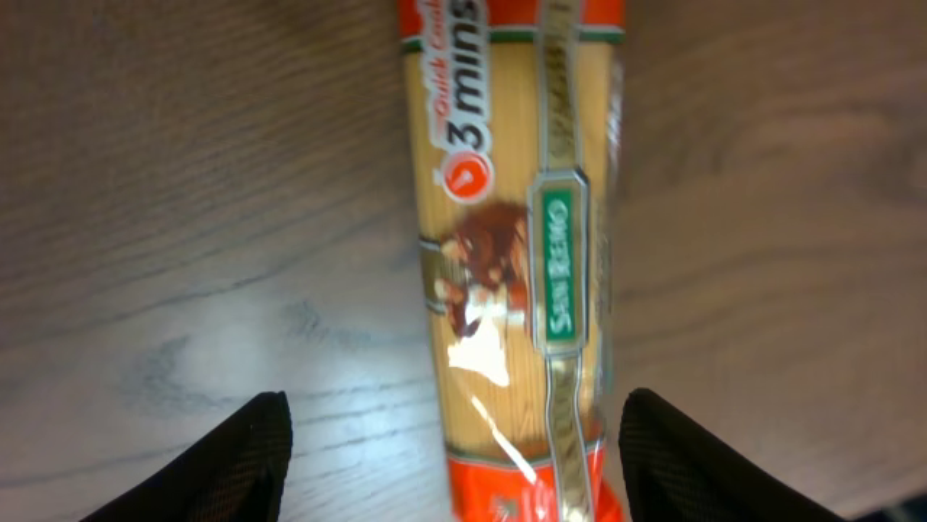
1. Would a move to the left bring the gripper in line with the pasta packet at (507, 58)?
no
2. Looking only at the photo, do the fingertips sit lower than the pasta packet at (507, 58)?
yes
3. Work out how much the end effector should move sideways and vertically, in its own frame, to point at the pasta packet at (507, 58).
16 mm to the right, then 67 mm up
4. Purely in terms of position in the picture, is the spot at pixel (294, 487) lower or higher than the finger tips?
lower
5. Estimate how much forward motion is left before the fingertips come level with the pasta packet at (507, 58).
106 mm
